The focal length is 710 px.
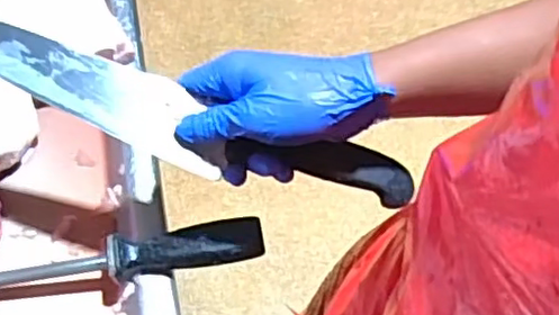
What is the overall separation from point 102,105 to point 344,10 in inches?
56.14

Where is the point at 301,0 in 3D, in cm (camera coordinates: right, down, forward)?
(5.7, -40.8, 185.1)

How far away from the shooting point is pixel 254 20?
5.802 feet

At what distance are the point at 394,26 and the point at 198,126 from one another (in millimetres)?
1405

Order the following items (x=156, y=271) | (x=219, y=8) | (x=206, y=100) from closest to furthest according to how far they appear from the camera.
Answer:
(x=206, y=100), (x=156, y=271), (x=219, y=8)

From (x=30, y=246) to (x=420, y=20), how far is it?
4.638 feet

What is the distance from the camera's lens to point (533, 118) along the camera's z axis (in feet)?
0.783

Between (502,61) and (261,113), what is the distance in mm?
144

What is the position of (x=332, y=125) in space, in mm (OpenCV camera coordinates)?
(32, -20, 446)

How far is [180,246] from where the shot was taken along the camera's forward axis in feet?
1.786

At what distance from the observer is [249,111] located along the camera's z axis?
450mm

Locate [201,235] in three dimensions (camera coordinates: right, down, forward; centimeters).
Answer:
(-6.0, 6.0, 54.8)

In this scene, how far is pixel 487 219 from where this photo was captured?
9.56 inches

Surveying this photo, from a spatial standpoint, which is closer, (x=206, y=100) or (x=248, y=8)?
(x=206, y=100)

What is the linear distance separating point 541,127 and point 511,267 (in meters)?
0.045

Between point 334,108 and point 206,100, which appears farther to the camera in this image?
point 206,100

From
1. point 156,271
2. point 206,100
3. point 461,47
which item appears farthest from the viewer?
point 156,271

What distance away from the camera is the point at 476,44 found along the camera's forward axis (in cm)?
43.5

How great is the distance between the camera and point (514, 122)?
0.249m

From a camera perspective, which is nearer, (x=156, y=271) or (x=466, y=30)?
(x=466, y=30)

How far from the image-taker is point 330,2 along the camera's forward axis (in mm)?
1849

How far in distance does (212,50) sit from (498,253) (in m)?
1.572

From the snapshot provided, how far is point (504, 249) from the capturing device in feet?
0.754
